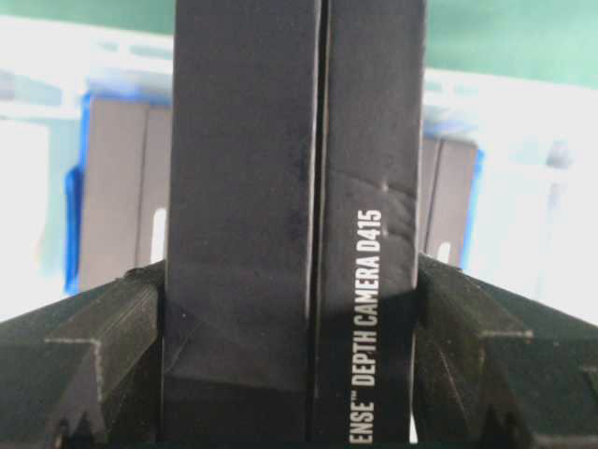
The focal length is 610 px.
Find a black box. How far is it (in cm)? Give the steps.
Pixel: (239, 224)
Edge pixels: (169, 218), (312, 223)
Size in pixels = √((312 - 169)² + (223 - 218)²) = 143 px
Actual size ≈ 2.5 cm
Depth = focal length · actual size / size in pixels = 610 · 2.5 / 143 = 10.7 cm
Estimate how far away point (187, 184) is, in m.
0.10
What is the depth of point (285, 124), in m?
0.10
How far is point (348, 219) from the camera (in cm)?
10.7
